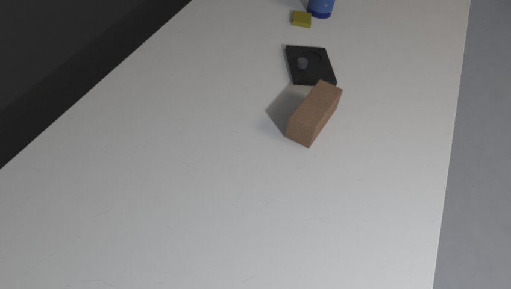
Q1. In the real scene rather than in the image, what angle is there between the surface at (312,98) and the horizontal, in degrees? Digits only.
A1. 0

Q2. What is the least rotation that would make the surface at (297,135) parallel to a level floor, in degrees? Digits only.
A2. 90

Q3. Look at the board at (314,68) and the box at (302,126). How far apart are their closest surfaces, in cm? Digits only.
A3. 3.9

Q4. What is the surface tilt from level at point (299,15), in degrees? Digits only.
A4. 0

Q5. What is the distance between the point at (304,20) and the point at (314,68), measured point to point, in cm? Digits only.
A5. 18.6

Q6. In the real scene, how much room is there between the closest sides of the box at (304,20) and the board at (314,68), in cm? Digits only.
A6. 9.2

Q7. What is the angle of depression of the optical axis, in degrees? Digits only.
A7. 44

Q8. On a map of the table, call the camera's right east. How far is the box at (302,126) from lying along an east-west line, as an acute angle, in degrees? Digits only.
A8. 61

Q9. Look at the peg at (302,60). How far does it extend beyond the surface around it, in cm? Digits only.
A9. 1.2

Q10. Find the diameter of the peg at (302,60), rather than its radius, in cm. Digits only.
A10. 2.0

